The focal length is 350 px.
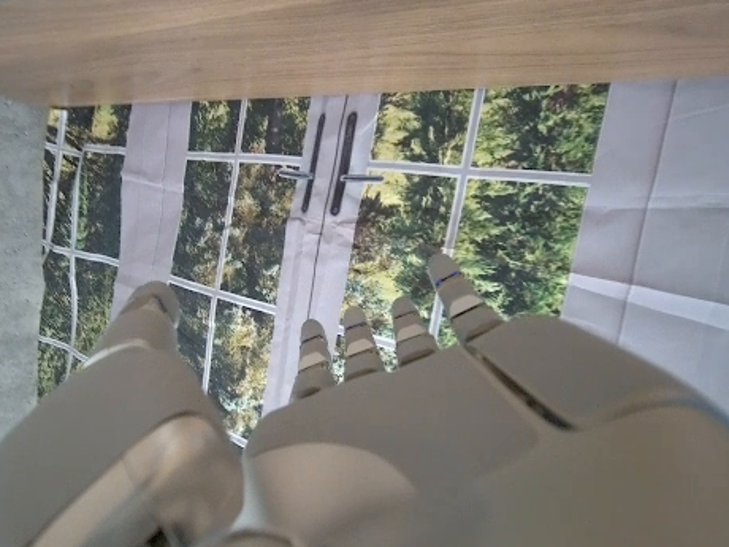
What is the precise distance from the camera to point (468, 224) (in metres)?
0.42

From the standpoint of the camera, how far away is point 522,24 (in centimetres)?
31.1

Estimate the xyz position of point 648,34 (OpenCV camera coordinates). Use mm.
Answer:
(211, -166, 312)

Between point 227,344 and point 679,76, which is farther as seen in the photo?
point 227,344

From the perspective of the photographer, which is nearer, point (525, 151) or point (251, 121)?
point (525, 151)

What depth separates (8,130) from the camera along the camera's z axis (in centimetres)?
65.1

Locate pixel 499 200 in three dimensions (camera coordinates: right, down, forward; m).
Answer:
(0.140, -0.071, 0.409)

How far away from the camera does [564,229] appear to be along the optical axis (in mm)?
389

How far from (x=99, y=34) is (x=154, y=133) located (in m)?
0.22

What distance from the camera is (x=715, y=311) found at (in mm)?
353

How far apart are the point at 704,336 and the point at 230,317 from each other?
52.5cm

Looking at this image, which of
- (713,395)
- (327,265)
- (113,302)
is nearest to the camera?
(713,395)

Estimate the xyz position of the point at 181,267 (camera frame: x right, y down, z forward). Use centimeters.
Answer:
(-31.4, -1.0, 56.1)

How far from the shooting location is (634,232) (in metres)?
0.37

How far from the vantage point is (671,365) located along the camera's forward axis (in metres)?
0.36

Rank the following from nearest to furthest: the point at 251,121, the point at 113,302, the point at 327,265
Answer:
the point at 327,265 < the point at 251,121 < the point at 113,302

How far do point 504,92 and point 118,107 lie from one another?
654 mm

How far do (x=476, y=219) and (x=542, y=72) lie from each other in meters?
0.14

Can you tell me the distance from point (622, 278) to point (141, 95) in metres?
0.70

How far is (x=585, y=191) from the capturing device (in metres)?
0.39

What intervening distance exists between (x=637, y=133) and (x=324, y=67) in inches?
12.32

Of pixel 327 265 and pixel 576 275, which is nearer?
pixel 576 275

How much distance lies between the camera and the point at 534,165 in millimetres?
399
